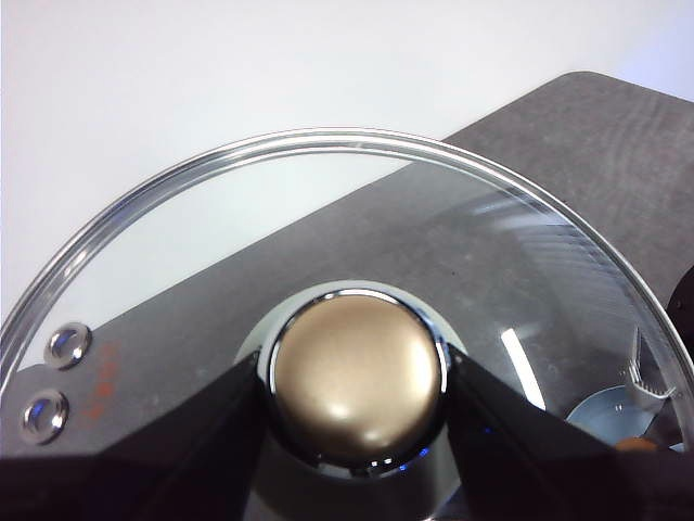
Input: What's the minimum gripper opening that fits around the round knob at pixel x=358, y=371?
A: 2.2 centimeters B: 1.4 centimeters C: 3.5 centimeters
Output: C: 3.5 centimeters
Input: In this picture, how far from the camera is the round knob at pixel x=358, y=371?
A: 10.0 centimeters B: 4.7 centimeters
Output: A: 10.0 centimeters
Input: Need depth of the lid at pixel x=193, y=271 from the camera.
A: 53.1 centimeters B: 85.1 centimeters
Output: B: 85.1 centimeters
